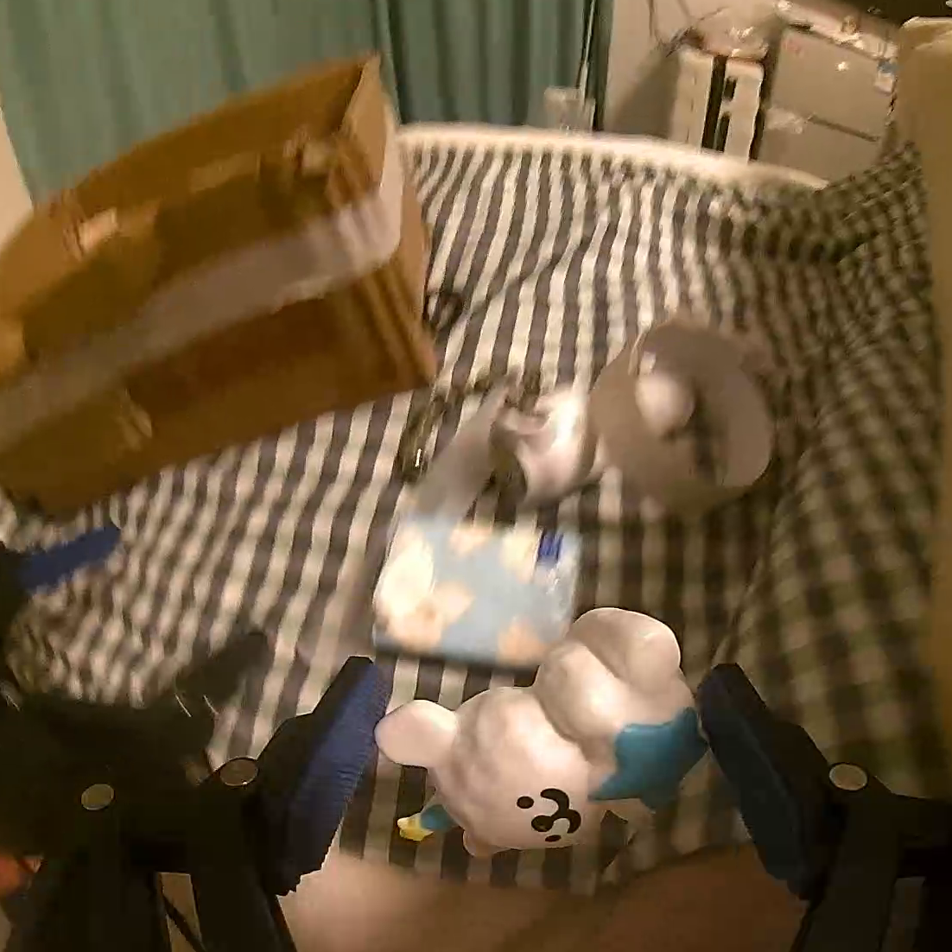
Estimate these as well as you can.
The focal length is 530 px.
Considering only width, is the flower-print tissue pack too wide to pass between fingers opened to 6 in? no
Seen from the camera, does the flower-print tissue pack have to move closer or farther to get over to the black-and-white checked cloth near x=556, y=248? farther
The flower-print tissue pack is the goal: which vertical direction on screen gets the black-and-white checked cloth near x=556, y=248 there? down
